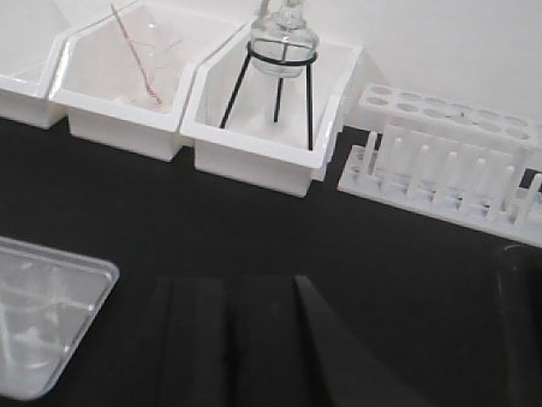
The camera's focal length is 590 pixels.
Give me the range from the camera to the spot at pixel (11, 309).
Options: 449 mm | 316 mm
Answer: 449 mm
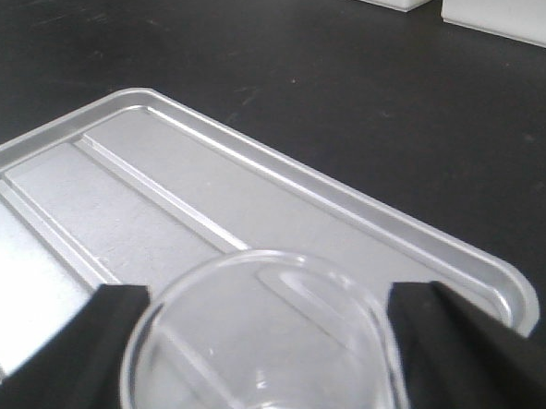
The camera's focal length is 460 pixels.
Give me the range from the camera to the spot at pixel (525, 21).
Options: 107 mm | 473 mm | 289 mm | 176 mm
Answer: 289 mm
